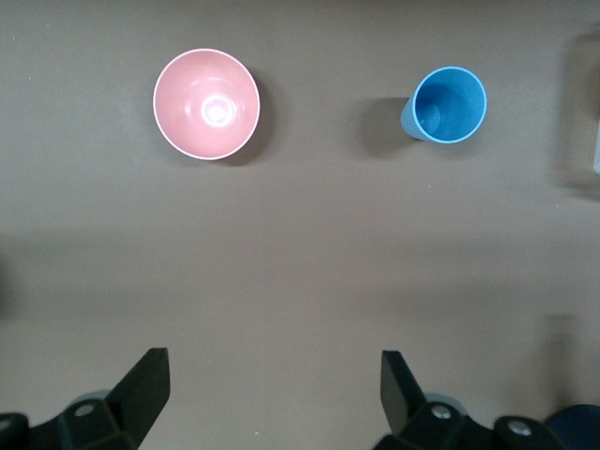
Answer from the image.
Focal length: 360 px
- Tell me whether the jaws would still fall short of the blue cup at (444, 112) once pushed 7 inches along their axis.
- Yes
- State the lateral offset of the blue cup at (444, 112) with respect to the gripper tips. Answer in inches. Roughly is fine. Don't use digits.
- Right by eight inches
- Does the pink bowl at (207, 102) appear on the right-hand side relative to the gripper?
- No
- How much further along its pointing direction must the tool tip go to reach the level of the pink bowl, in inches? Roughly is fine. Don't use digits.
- Fourteen inches
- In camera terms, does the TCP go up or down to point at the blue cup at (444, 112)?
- Up
